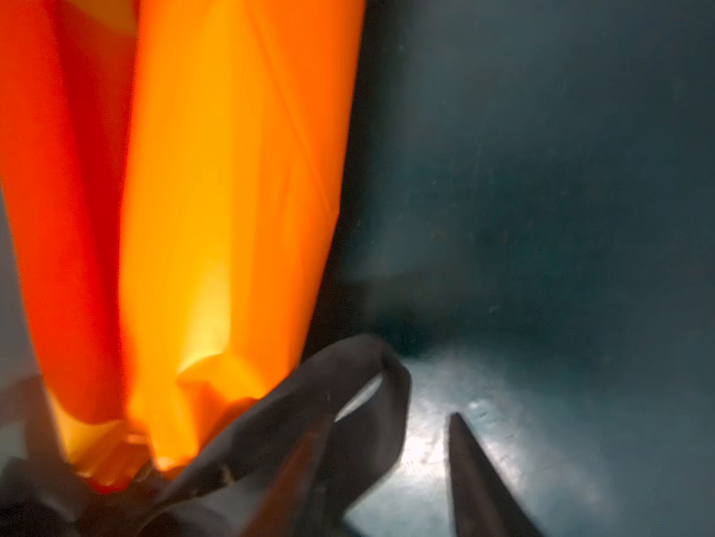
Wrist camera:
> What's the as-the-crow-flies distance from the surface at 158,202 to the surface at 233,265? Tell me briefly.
Close to 3 cm.
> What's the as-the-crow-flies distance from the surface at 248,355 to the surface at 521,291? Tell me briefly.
Close to 10 cm.
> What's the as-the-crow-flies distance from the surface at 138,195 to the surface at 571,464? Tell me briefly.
Close to 18 cm.
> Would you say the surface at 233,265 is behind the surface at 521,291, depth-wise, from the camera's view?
No.
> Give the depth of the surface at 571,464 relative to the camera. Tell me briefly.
About 11 cm.
